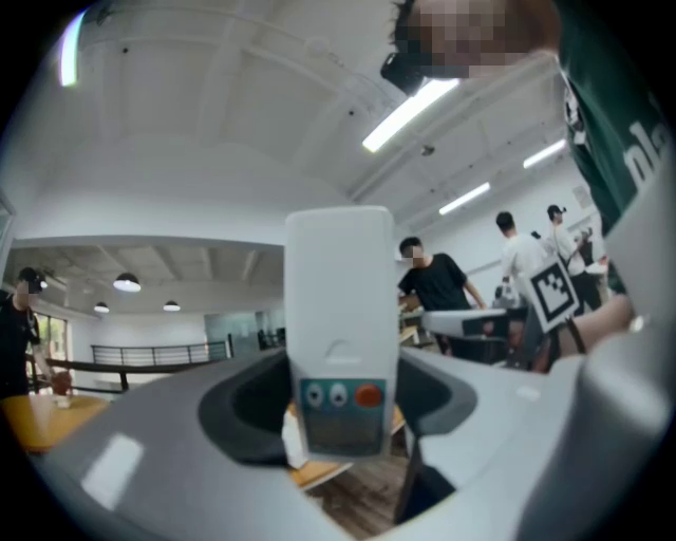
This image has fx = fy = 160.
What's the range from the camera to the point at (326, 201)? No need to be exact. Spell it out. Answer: Two hundred fifty-one centimetres.
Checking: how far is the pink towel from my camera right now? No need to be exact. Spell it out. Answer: No pink towel in this image.
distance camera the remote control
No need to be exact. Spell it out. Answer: Eight centimetres.
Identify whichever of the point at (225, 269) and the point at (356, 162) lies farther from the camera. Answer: The point at (225, 269).
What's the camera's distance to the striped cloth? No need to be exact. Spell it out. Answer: Can't see any striped cloth.
